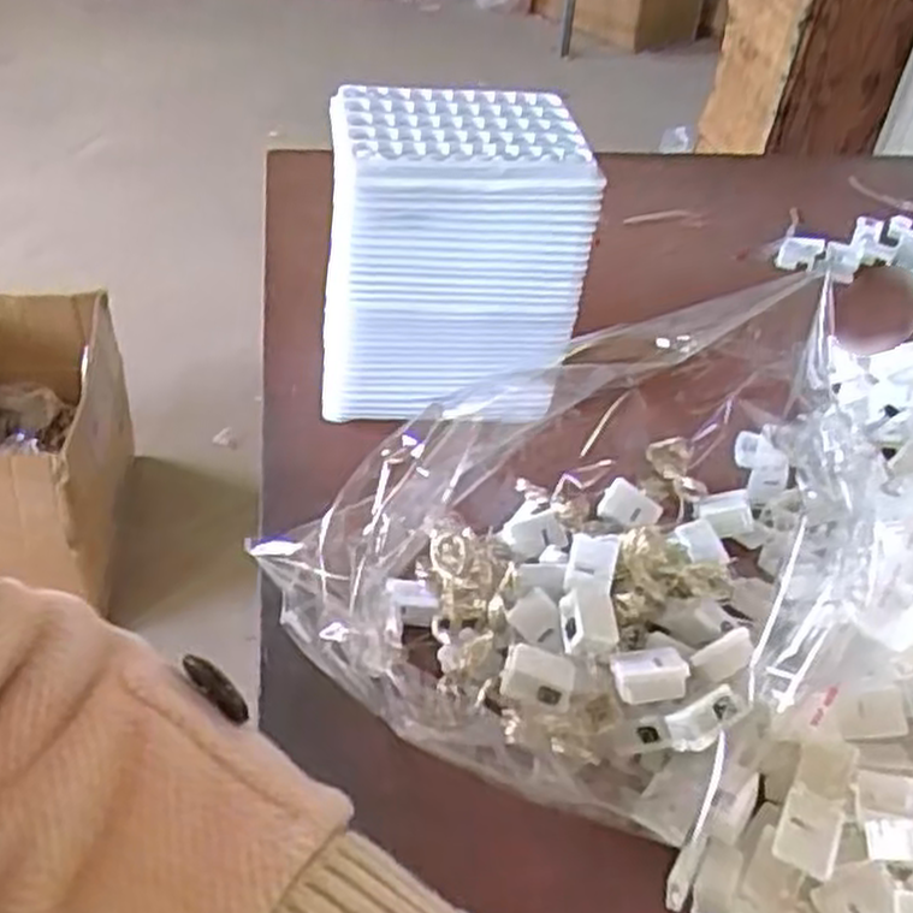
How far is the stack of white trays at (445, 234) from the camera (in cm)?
52.5
